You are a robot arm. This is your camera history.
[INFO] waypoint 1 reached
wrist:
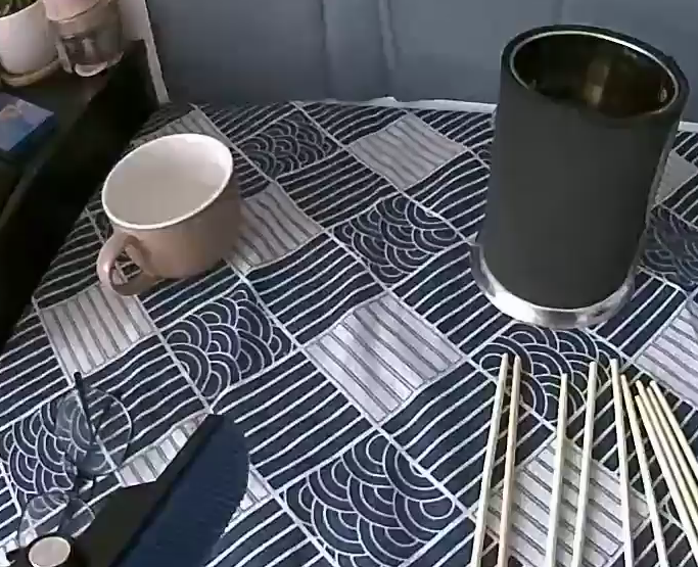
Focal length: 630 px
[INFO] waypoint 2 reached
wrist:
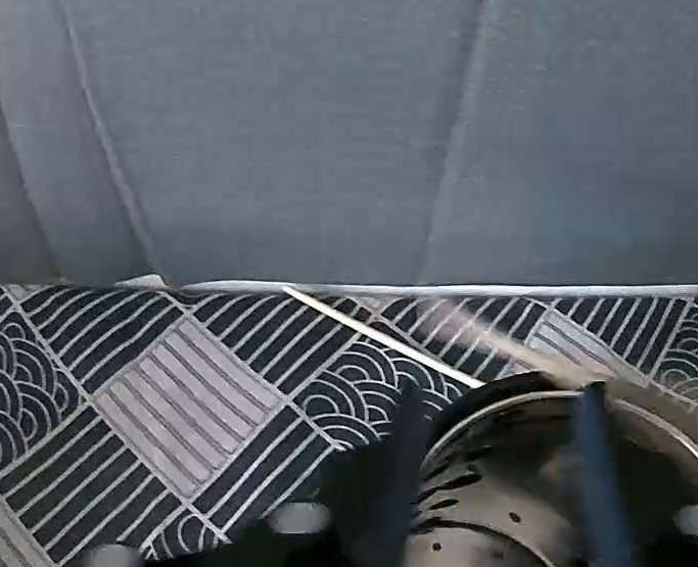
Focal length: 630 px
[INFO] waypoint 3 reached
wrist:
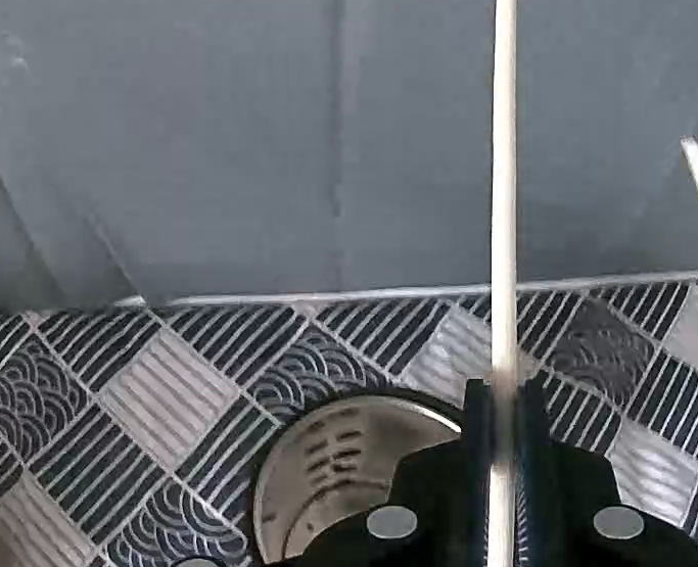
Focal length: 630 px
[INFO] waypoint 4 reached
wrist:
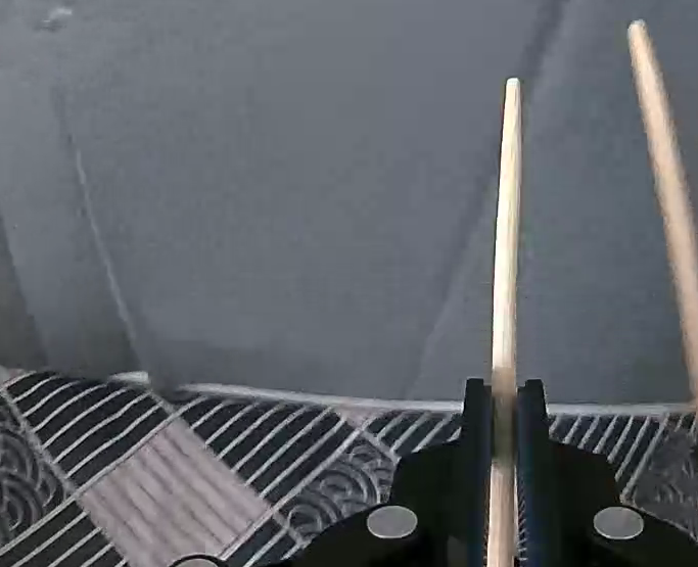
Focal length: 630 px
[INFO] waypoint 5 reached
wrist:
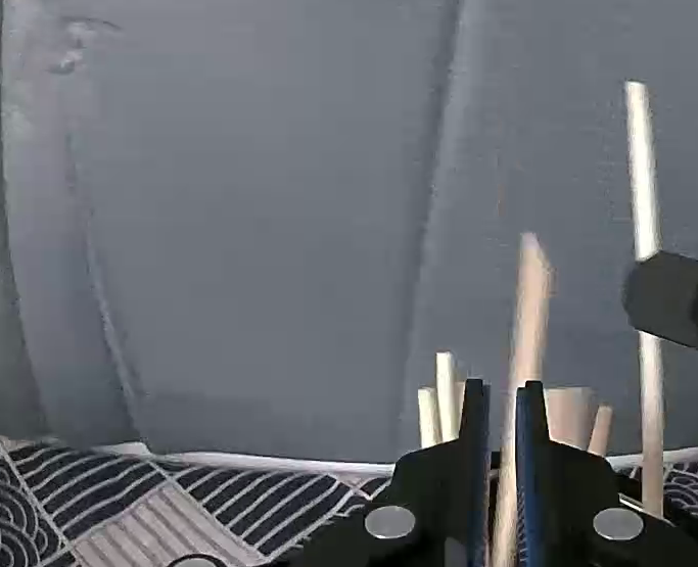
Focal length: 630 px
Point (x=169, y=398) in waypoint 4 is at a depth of 0.35 meters.
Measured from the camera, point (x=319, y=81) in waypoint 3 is 0.30 meters away.
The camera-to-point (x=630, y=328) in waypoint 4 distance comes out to 0.31 meters.
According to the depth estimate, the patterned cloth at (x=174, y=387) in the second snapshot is 0.32 meters from the camera.
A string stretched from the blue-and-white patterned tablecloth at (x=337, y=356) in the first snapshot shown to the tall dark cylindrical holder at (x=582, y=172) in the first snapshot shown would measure 0.19 meters.
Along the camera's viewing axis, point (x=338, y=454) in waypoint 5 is 0.36 meters out.
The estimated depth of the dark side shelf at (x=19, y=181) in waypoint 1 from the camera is 0.45 meters.
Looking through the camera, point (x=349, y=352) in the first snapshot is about 0.40 meters away.
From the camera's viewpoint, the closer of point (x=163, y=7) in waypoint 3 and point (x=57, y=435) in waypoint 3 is point (x=163, y=7) in waypoint 3.
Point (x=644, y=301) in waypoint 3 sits 0.47 meters from the camera.
